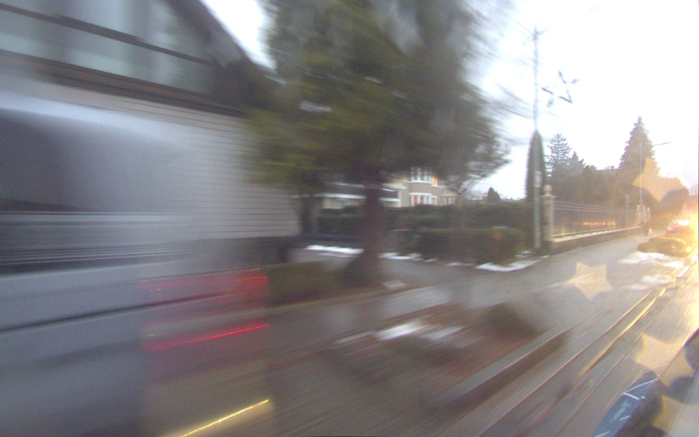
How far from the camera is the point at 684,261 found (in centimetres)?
1248

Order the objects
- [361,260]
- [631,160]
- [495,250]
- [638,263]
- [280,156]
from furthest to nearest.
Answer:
[631,160] > [638,263] > [495,250] > [361,260] > [280,156]

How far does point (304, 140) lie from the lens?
214 inches

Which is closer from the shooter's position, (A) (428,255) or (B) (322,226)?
(A) (428,255)

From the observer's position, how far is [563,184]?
51.6 meters

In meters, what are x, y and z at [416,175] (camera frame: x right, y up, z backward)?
(1.66, 0.85, -8.32)

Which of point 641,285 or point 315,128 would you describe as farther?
point 641,285

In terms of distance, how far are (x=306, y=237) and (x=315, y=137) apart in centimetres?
1522

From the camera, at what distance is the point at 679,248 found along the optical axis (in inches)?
550

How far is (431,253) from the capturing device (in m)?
11.8

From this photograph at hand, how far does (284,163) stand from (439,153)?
7.81 ft

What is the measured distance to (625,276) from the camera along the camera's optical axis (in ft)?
29.5

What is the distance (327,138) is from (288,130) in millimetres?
618

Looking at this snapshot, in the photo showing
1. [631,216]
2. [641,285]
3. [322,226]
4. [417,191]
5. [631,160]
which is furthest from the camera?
[631,160]

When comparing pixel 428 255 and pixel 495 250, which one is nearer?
pixel 495 250

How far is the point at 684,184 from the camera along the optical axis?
1966 inches

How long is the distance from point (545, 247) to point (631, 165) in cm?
5312

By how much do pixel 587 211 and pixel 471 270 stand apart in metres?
12.8

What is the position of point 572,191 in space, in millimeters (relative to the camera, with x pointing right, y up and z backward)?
(32067, 3133, -50931)

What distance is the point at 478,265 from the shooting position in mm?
10383

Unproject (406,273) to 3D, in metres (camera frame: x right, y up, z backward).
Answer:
(1.47, -1.36, -8.64)

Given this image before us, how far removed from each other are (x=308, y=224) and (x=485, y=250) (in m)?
11.5

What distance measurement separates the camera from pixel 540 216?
44.5 feet
